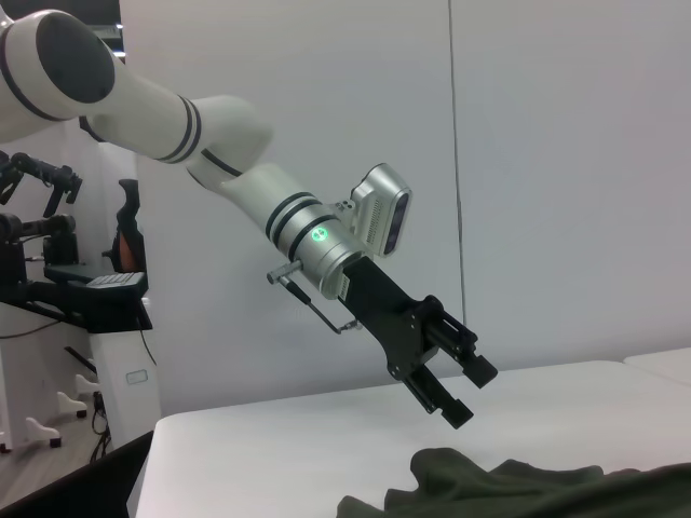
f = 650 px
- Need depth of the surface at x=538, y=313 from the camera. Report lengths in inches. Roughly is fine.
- 35 in
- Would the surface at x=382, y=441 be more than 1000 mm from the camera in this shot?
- no
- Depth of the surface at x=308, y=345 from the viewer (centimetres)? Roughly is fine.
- 84 cm
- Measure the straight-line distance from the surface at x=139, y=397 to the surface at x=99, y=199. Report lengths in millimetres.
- 1965 mm
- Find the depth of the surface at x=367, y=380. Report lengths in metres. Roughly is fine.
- 0.86 m
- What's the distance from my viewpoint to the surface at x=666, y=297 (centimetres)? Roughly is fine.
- 92 cm
